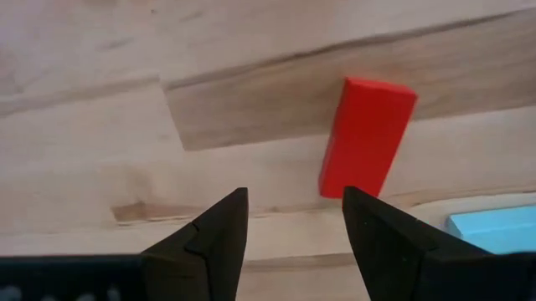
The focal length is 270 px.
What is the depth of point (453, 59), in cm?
12.7
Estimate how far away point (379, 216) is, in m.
0.076
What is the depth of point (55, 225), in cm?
19.3
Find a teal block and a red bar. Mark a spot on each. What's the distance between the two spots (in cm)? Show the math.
Teal block: pixel (494, 226), depth ≈ 15.2 cm
Red bar: pixel (366, 136), depth ≈ 13.8 cm
Offset in the image plane ≈ 9.3 cm
Depth offset = 15.2 - 13.8 = 1.4 cm
Straight-line distance = √(offset in the image plane² + depth offset²) = √(9.3² + 1.4²) = 9.4 cm
